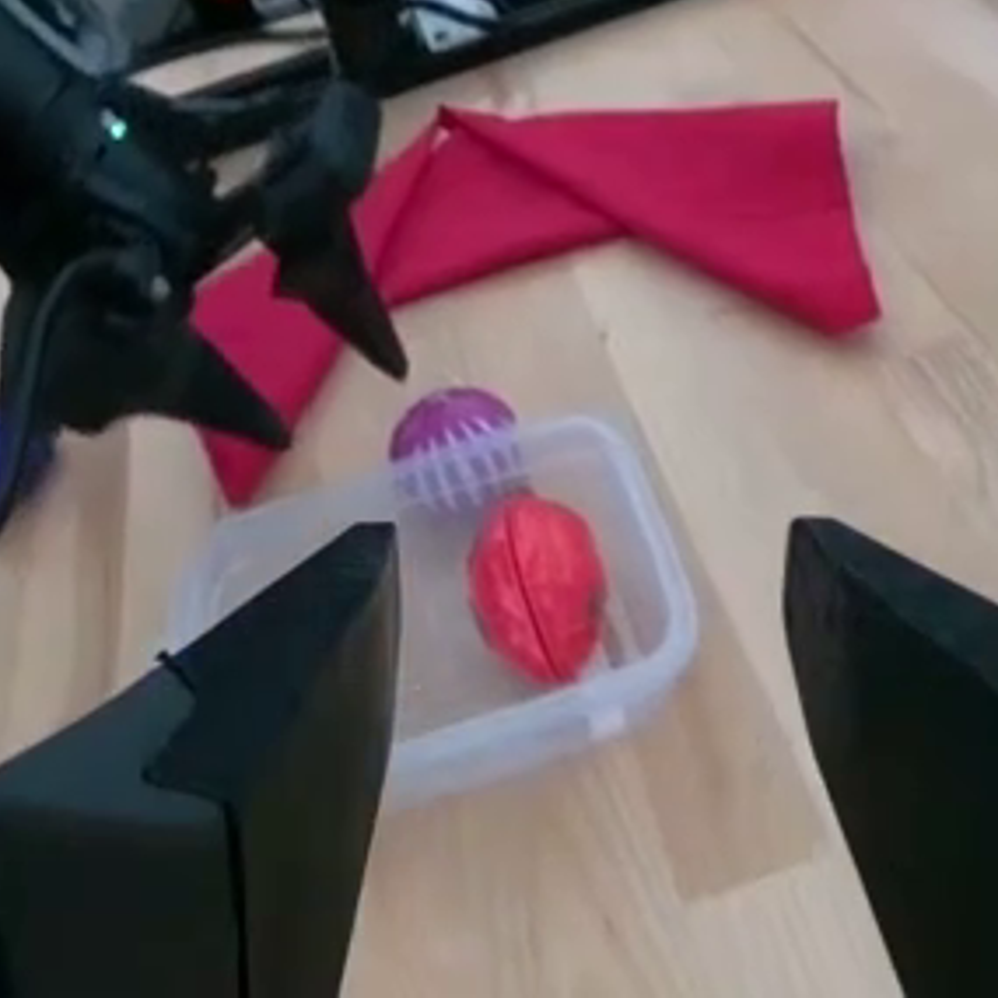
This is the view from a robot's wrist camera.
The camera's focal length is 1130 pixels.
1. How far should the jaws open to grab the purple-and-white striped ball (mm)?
46
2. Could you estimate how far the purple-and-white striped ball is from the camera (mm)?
430
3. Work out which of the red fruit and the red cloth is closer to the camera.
red fruit
